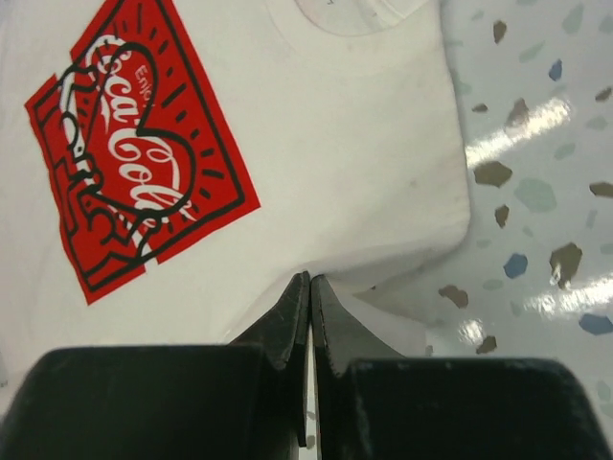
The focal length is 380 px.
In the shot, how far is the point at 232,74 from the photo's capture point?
302 millimetres

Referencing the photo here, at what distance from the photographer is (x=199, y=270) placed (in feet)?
1.107

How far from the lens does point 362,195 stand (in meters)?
0.263

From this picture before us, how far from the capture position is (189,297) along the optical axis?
0.346m

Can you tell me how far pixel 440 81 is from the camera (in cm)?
23.3

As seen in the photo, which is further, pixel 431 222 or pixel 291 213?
pixel 291 213

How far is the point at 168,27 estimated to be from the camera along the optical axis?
0.329 meters

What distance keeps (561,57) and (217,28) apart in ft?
0.812

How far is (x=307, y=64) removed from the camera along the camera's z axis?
0.272 meters

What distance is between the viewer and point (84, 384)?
3.2 cm

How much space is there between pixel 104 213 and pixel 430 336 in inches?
13.33

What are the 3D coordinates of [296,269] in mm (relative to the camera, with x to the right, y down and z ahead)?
(-14, 26, 291)

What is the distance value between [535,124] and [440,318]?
13.0 cm

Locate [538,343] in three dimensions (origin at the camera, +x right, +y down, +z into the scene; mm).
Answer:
(133, 64, 221)

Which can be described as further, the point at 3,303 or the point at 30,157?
the point at 3,303

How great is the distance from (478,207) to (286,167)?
13.9cm

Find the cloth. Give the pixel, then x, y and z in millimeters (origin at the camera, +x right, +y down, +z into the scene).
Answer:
[335,115], at (15, -85, 266)

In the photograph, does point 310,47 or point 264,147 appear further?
point 264,147
